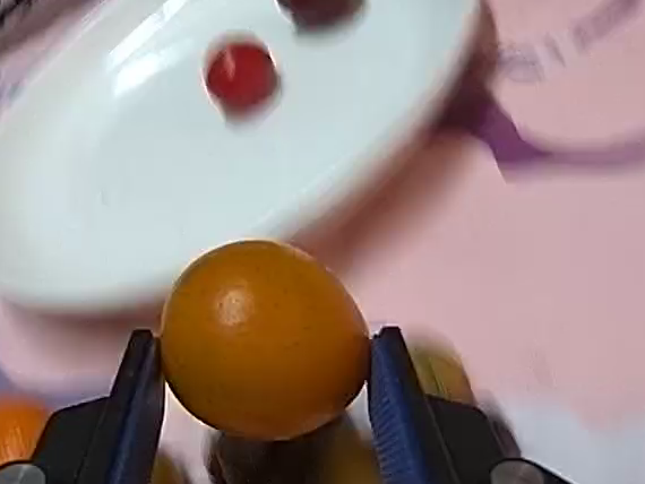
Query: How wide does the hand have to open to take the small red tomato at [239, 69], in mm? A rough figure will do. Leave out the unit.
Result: 31
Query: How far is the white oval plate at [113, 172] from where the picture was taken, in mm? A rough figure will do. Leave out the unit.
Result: 326
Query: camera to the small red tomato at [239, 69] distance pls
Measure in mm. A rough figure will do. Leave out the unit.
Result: 296
